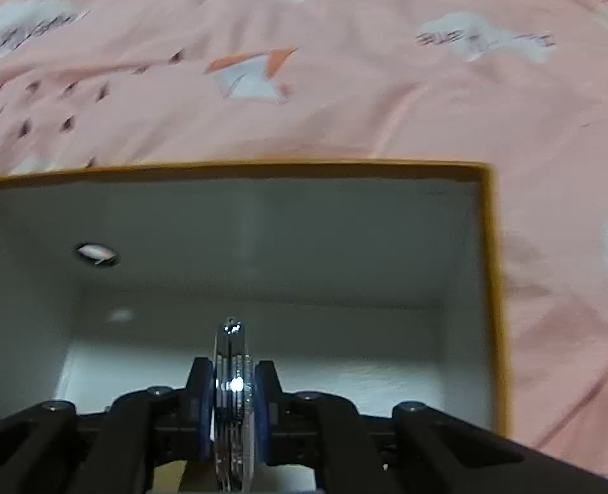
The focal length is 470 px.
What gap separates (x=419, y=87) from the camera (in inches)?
13.23

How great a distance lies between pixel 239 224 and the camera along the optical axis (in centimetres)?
19.7

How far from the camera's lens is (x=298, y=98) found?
0.320m

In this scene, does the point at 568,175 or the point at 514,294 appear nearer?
the point at 514,294

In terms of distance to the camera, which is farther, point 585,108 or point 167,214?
point 585,108

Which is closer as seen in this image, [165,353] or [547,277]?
[547,277]

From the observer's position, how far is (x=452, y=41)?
0.453m

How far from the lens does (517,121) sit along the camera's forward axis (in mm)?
295

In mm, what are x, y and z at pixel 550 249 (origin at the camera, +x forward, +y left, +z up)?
(232, -133, -1)

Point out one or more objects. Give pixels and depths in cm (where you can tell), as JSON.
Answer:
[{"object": "round silver-rimmed disc", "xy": [231, 340]}, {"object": "box", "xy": [231, 167], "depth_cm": 16.5}]

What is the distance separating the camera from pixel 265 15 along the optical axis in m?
0.470

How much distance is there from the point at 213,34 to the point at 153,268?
0.962 feet

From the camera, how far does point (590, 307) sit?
0.708 feet

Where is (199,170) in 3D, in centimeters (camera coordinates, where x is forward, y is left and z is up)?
(16.8, 3.7, 2.7)

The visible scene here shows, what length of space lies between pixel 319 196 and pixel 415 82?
21.4cm

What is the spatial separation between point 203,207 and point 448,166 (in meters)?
0.096

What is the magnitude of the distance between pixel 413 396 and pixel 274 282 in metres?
0.091

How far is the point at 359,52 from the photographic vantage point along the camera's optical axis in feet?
1.437
